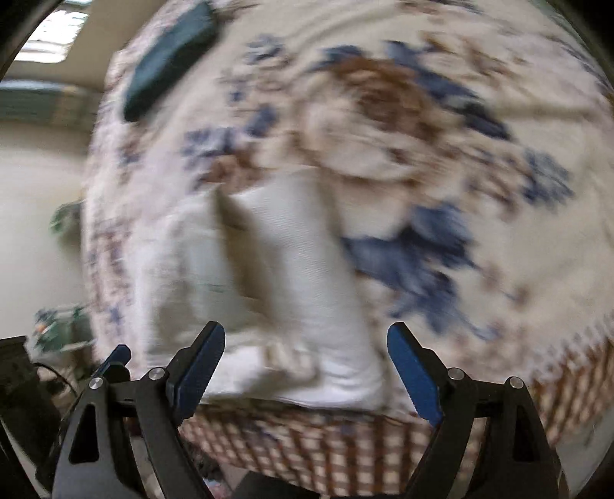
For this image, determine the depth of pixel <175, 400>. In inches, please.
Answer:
2.3 in
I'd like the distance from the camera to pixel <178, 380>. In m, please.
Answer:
0.065 m
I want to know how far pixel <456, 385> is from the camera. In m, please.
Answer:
0.061 m
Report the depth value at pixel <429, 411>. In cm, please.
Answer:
6.1 cm
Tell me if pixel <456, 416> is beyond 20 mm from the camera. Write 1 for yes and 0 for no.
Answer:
1
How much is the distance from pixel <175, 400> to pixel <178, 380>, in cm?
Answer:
0.8 cm
